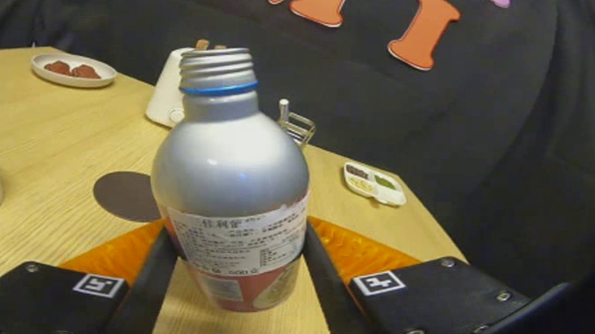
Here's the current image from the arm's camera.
1. Can you tell me whether the point at x=66, y=154 or the point at x=359, y=289 is closer to the camera?
The point at x=359, y=289 is closer.
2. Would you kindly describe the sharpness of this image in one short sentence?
The image is somewhat soft and slightly blurry, especially in the background.
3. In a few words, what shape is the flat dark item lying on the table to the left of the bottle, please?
Round and flat
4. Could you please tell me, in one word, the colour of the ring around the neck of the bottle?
Blue
5. How much farther into the scene does the light wood-grain table seen at x=45, y=127 lie than the bottle seen at x=229, y=180? Round it.
Something like 7 in.
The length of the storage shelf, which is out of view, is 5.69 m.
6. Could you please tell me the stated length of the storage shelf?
The storage shelf is stated to be 5.69 m long.
7. How much more distant than the point at x=333, y=272 is the point at x=129, y=69? Round it.
The point at x=129, y=69 is 25 in farther back.
